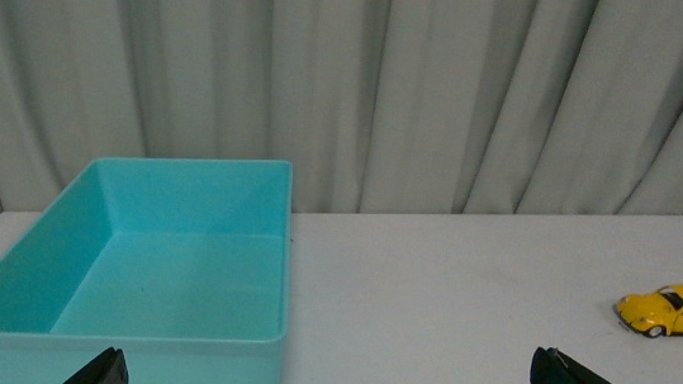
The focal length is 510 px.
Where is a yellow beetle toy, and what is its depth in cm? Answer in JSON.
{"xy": [653, 312], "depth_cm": 47.3}
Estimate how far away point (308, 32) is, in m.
0.52
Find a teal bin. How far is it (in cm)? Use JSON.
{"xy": [199, 383], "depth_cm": 34.3}
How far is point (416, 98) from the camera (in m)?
0.56
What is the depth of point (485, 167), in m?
0.61
